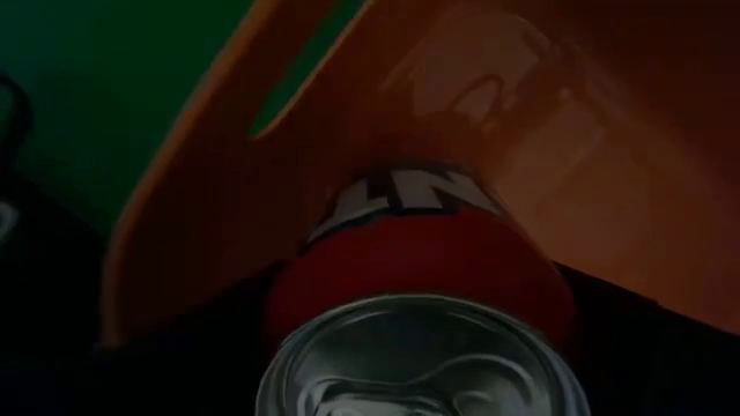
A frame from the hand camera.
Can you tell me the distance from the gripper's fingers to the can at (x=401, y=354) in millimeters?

40 millimetres

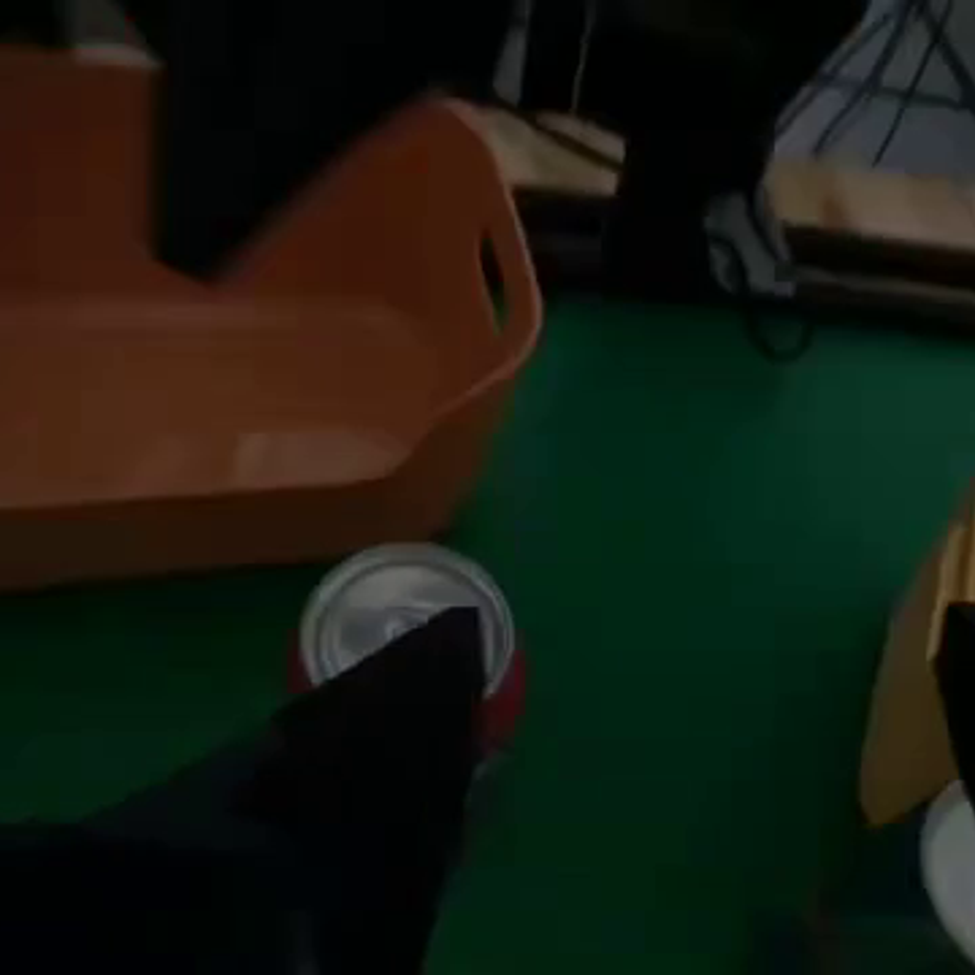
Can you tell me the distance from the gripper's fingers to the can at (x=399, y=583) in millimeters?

145 millimetres

